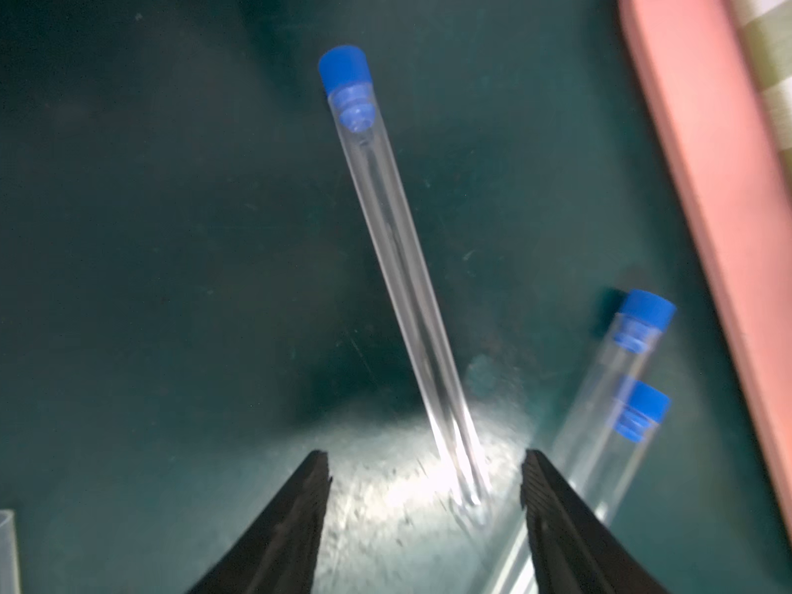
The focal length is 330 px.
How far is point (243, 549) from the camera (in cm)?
6.0
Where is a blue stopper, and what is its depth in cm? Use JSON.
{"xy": [341, 65], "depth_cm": 10.5}
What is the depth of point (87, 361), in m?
0.10
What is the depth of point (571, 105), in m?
0.12
